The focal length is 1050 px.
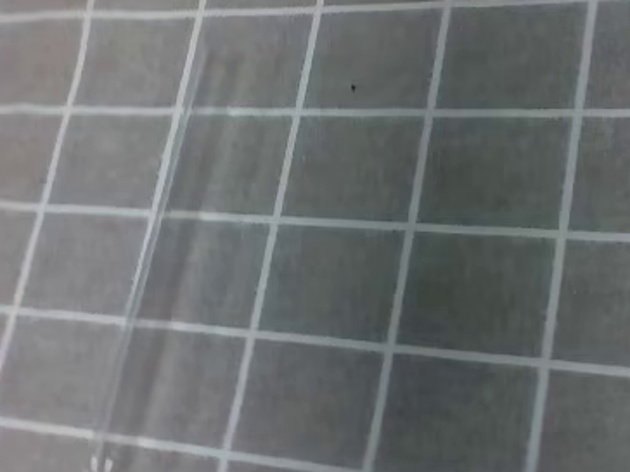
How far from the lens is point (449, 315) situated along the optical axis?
0.308m

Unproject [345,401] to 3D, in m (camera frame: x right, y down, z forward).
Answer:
(0.009, 0.049, 0.312)

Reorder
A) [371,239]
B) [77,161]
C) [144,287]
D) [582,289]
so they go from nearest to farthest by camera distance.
[582,289], [371,239], [144,287], [77,161]

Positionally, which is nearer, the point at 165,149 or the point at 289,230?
the point at 289,230

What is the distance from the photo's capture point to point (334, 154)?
0.341 metres

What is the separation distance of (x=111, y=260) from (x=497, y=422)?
147mm

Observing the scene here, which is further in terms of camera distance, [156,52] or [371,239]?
[156,52]

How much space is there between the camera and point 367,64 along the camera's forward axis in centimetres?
34.7

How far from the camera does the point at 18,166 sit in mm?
394

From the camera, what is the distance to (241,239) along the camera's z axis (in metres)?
0.345

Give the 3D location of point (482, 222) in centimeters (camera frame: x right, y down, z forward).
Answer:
(5.0, -0.4, 31.3)

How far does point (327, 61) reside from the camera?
0.354 m

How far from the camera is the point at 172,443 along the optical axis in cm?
33.0

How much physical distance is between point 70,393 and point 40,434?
0.054 feet

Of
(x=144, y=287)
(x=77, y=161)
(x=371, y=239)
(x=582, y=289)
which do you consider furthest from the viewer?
(x=77, y=161)

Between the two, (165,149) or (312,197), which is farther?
(165,149)

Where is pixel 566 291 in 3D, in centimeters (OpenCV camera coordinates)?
(7.1, 1.6, 29.5)

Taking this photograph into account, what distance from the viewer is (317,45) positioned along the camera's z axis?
1.174ft

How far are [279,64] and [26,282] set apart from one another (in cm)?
11.6

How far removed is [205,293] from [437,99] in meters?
0.097

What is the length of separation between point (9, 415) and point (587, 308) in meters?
0.195

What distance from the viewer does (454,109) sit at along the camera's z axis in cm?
32.9
